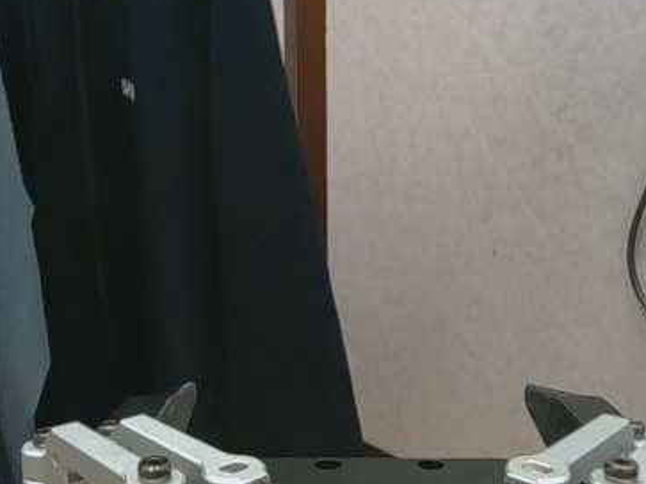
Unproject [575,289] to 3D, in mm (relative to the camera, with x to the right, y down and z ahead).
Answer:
(523, 97, 1438)

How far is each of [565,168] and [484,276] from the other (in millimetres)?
319

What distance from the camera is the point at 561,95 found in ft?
4.591

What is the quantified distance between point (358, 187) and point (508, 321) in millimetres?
537

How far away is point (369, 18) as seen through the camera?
174.8cm

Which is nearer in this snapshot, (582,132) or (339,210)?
(582,132)

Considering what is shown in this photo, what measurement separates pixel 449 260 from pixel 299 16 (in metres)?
1.021

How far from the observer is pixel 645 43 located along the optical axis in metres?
1.265

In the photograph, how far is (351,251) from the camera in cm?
190.9

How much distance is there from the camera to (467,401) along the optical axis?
66.41 inches

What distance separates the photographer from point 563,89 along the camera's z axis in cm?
139.4

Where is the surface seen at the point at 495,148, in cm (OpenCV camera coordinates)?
(38.0, -20.6, 153.1)

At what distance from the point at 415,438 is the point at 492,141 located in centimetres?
80.7

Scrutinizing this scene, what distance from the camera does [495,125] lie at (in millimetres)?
1523

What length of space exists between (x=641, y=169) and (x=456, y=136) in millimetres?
430

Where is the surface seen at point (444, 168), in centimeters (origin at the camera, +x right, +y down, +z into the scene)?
(28.4, -17.4, 163.8)

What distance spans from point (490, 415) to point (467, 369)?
0.390 feet

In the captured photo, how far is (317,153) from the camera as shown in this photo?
79.6 centimetres

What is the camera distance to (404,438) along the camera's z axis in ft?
6.099
